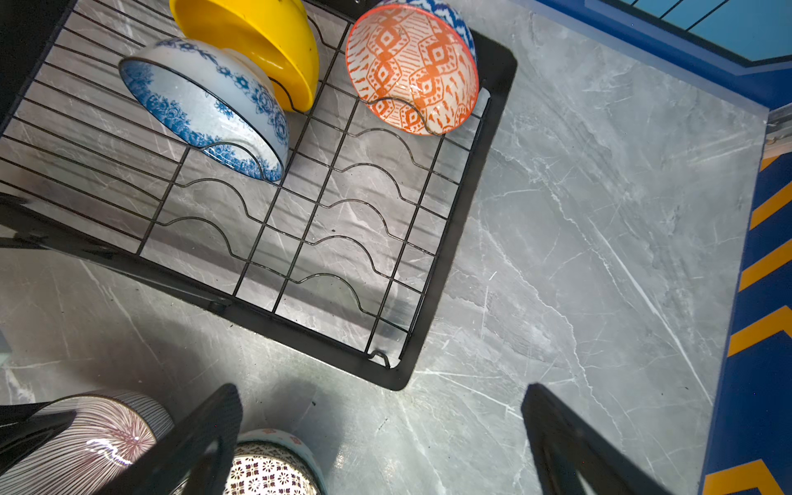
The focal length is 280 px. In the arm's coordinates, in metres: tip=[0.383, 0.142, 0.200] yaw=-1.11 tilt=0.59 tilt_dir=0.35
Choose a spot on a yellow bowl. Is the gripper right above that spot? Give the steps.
Yellow bowl: pixel (262, 28)
Spot straight below the gripper: (370, 316)
Gap right in the picture: about -0.074 m
Gap up in the picture: about 0.192 m
Picture right, in the arm's axes = (cos(yaw), sin(yaw)) = (cos(-1.11), sin(-1.11)) = (0.445, -0.896)
Picture up, in the arm's axes = (-sin(yaw), cos(yaw)) = (0.896, 0.445)
Move = gap right * picture right + gap up * picture up = -0.074 * (0.445, -0.896) + 0.192 * (0.896, 0.445) = (0.139, 0.152) m
New position = tip + move = (0.383, 0.142) + (0.139, 0.152) = (0.522, 0.294) m
Length of the move = sqrt(0.139^2 + 0.152^2) = 0.206 m
Lined up (within 0.02 m)? 0.206 >= 0.02, so no
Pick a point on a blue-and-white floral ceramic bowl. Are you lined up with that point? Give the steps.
Blue-and-white floral ceramic bowl: pixel (229, 105)
Spot straight below the gripper: (370, 316)
Gap right in the picture: about -0.090 m
Gap up in the picture: about 0.137 m
Picture right, in the arm's axes = (cos(yaw), sin(yaw)) = (cos(-1.11), sin(-1.11)) = (0.445, -0.896)
Picture up, in the arm's axes = (-sin(yaw), cos(yaw)) = (0.896, 0.445)
Move = gap right * picture right + gap up * picture up = -0.090 * (0.445, -0.896) + 0.137 * (0.896, 0.445) = (0.083, 0.142) m
New position = tip + move = (0.383, 0.142) + (0.083, 0.142) = (0.466, 0.284) m
Length of the move = sqrt(0.083^2 + 0.142^2) = 0.164 m
Lined up (within 0.02 m)? 0.164 >= 0.02, so no
